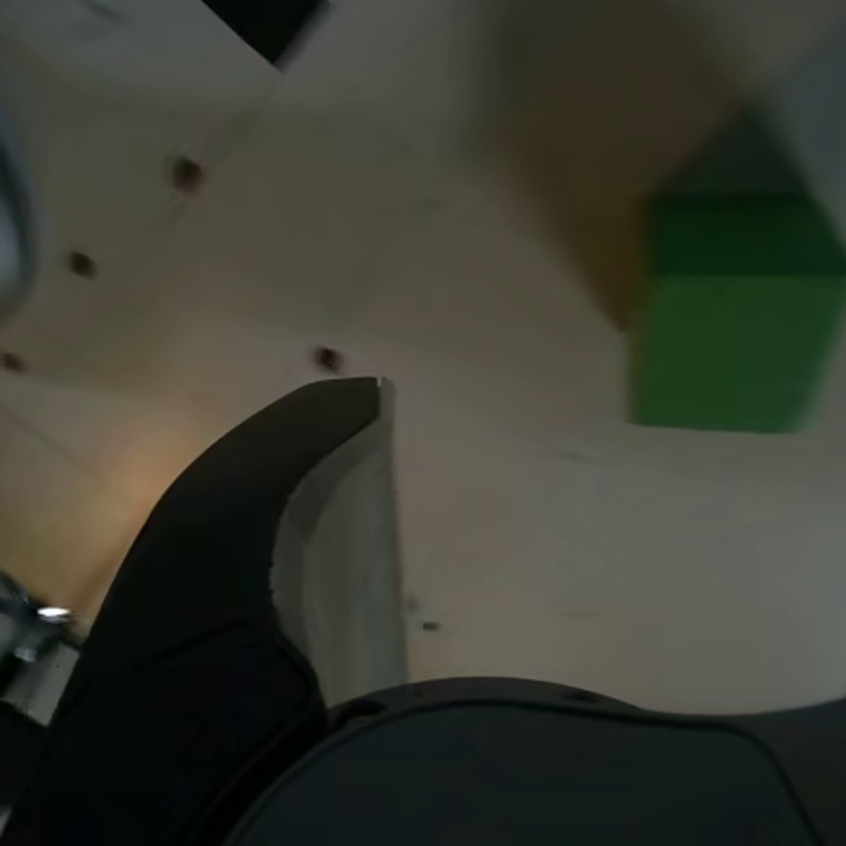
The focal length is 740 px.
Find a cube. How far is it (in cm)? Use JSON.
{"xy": [740, 313], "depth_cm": 15.2}
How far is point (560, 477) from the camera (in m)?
0.244
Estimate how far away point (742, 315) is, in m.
0.152
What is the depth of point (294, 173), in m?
0.195
